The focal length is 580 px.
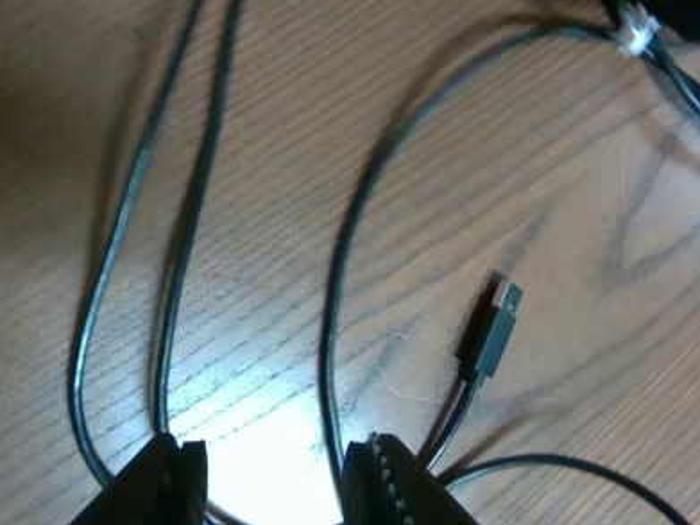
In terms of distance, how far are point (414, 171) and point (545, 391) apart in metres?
0.114

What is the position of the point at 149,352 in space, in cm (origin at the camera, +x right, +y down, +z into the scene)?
(-6.9, 3.1, 19.4)

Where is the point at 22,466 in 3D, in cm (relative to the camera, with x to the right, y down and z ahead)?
(-10.7, 6.7, 17.8)

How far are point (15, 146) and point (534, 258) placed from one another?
0.208 meters

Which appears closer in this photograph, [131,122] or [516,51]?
[131,122]

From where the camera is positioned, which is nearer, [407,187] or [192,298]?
[192,298]

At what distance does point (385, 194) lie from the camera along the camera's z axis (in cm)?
23.0

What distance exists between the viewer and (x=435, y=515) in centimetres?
6.9

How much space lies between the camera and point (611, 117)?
276 mm

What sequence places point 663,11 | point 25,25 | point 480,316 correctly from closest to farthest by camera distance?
point 25,25 → point 663,11 → point 480,316

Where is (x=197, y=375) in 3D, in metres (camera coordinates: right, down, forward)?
(-0.054, 0.040, 0.201)

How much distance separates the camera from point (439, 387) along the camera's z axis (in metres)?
0.244

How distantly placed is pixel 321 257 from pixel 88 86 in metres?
0.101

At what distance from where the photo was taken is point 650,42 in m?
0.275

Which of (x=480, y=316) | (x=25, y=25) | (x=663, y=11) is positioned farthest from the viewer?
(x=480, y=316)

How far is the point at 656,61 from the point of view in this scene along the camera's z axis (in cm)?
28.5

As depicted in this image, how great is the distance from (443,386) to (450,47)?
137mm

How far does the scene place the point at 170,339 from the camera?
19.6cm

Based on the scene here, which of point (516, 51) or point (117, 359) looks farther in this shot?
point (516, 51)

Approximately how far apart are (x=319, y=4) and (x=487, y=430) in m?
0.185

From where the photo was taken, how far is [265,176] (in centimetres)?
20.9

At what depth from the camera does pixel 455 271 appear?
245 mm

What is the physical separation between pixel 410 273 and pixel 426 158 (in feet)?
0.151
